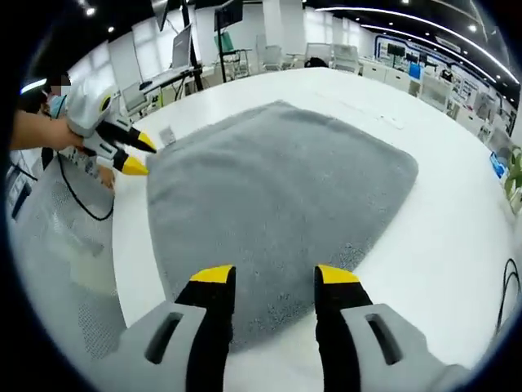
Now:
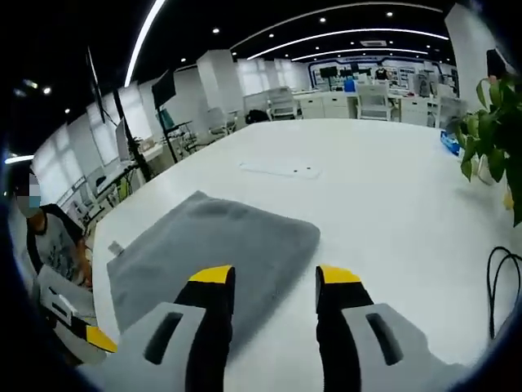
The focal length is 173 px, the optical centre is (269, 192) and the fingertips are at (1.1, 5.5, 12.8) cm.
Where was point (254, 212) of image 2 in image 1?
[355, 131]
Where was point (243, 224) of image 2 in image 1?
[344, 139]
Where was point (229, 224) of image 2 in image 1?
[328, 134]
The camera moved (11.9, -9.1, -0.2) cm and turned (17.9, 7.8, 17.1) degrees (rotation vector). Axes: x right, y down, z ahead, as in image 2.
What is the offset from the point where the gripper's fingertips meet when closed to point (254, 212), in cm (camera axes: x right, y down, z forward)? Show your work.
In image 1: (355, 131)
Lens distortion: too large to triangulate
Depth by eye ≈ 32.8 cm
Right of the camera ≈ -3.0 cm
Down from the camera ≈ 3.9 cm
Offset = (right, down, depth) − fingertips = (-3.0, 3.9, 32.8) − (1.1, 5.5, 12.8) = (-4.1, -1.6, 20.0) cm
Between the fingers? no
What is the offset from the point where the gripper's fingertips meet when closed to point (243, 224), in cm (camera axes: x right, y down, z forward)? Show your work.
In image 1: (344, 139)
Lens distortion: too large to triangulate
Depth by eye ≈ 30.6 cm
Right of the camera ≈ -4.7 cm
Down from the camera ≈ 5.9 cm
Offset = (right, down, depth) − fingertips = (-4.7, 5.9, 30.6) − (1.1, 5.5, 12.8) = (-5.8, 0.4, 17.8) cm
Between the fingers? no
